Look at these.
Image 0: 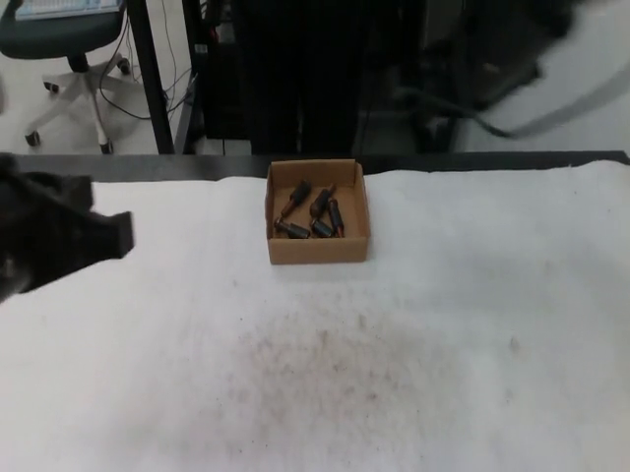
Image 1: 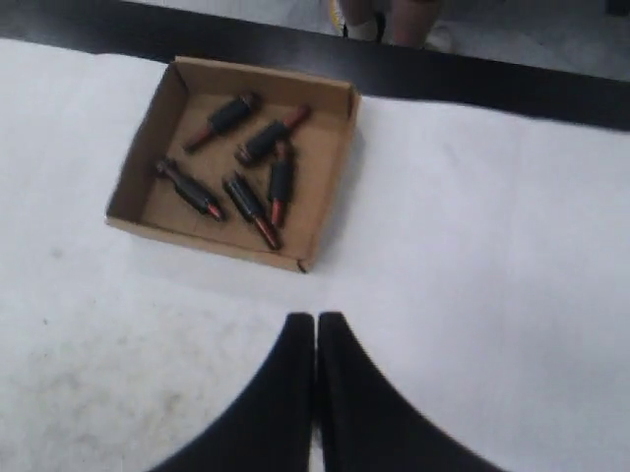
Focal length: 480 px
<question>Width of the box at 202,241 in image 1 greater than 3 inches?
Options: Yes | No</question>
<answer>Yes</answer>
